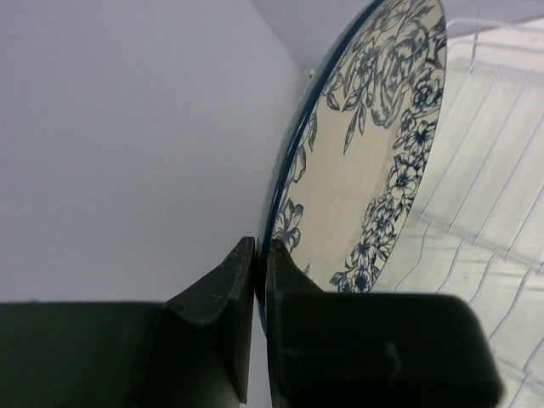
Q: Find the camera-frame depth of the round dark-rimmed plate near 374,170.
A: That's 23.2 centimeters.
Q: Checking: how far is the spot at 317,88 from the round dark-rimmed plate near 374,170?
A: They're about 13.2 centimeters apart.
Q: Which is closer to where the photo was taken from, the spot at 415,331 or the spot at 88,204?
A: The spot at 415,331 is in front.
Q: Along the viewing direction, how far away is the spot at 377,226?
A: Its depth is about 26.9 centimeters.
